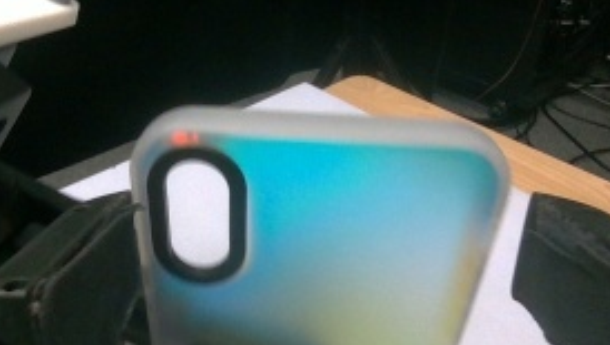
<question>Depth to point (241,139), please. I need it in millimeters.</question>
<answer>78 millimeters</answer>
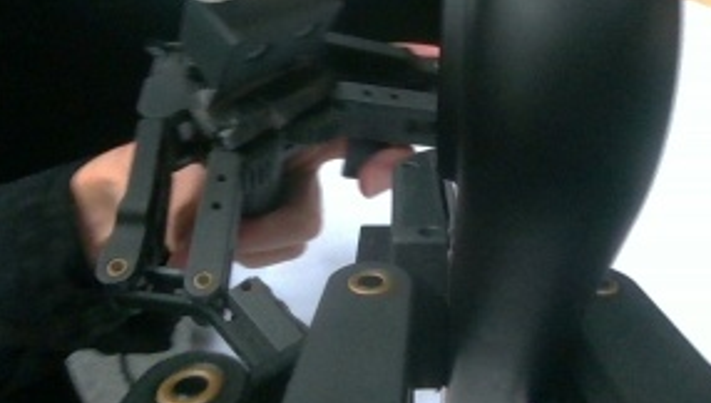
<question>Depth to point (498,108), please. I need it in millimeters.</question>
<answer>43 millimeters</answer>
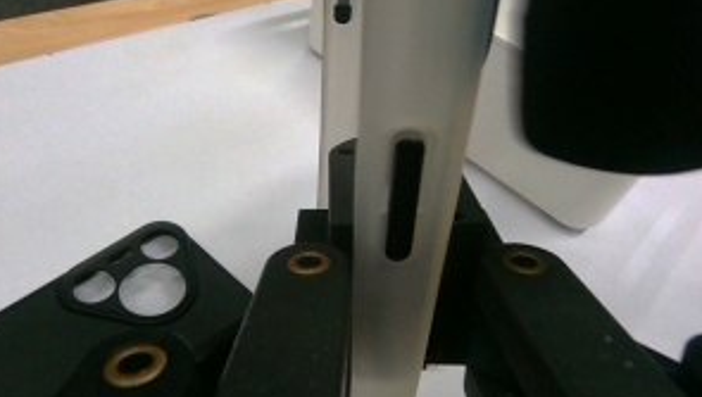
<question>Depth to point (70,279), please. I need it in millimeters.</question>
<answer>227 millimeters</answer>
